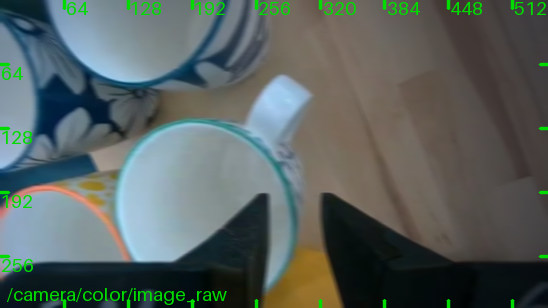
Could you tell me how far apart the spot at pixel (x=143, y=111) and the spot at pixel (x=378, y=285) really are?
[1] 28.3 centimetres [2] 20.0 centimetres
[2]
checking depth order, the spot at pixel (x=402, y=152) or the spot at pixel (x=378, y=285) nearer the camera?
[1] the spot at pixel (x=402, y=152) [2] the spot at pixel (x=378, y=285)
[2]
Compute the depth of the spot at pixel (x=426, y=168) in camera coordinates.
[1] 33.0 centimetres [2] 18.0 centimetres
[1]
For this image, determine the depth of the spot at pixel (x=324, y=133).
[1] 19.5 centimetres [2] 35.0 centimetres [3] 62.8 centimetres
[2]
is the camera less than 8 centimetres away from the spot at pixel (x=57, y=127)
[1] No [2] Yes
[1]
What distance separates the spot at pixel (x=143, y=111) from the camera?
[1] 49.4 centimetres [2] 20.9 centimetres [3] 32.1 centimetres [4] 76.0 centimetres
[2]
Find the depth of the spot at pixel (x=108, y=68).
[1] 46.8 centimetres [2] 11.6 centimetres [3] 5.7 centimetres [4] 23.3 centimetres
[2]
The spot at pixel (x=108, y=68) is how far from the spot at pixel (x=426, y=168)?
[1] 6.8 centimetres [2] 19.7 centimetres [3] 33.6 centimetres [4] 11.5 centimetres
[3]
